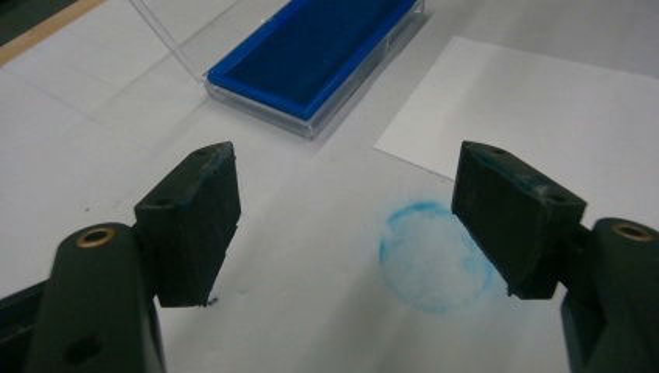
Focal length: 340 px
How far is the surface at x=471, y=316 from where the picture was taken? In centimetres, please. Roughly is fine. 13 centimetres
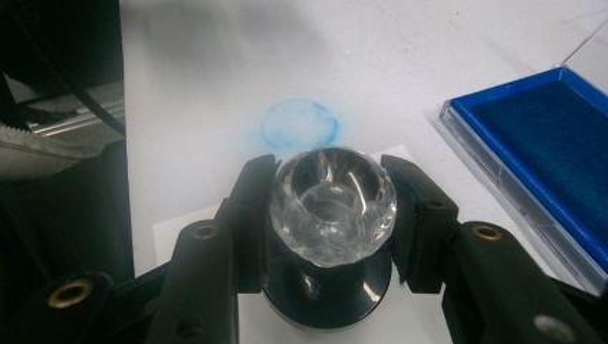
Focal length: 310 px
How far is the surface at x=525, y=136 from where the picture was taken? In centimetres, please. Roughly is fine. 17 centimetres
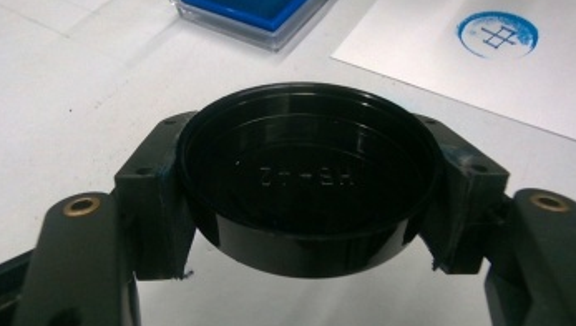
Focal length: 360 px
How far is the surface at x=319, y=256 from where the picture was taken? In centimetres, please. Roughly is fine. 7 centimetres
